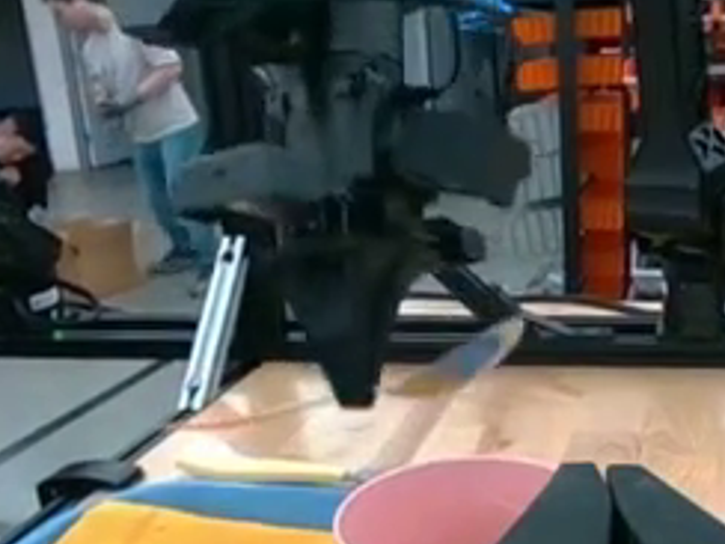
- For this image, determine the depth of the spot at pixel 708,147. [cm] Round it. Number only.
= 66
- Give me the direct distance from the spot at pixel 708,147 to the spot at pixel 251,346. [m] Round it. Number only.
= 0.41
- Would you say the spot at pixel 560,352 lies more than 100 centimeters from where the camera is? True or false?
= False.
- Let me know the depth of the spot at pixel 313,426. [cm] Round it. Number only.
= 68
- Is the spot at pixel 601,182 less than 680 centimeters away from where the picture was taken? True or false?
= True.
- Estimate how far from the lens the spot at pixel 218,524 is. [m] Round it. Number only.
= 0.52
